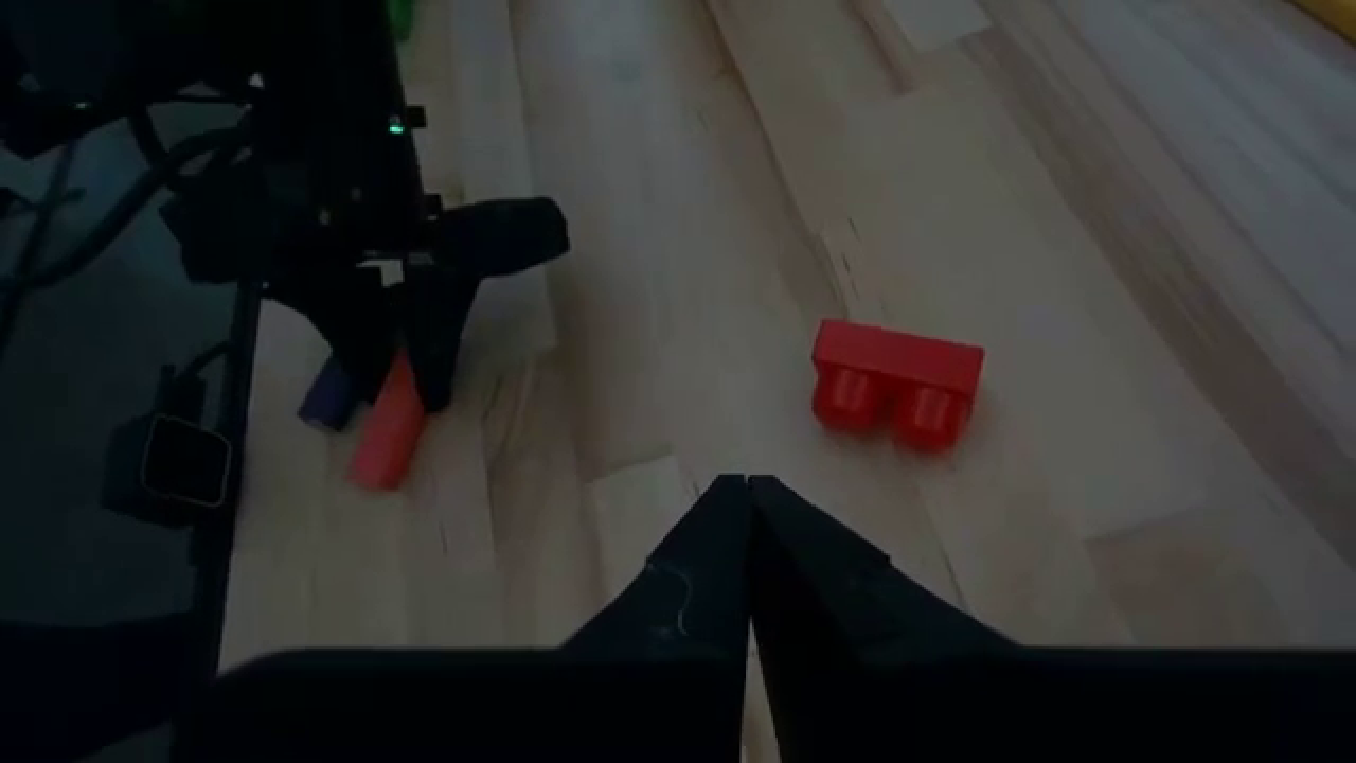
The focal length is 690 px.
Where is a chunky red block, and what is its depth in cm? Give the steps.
Location: (897, 374)
Opposite edges: (818, 373), (972, 402)
Size in the image = sqrt((972 - 818)^2 + (402 - 373)^2) = 157 px
Real size ≈ 5.9 cm
Distance = focal length * real size / size in the image = 690 * 5.9 / 157 = 25.9 cm
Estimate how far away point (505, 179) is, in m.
0.429
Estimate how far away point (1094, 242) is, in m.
0.301
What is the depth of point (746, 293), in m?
0.340
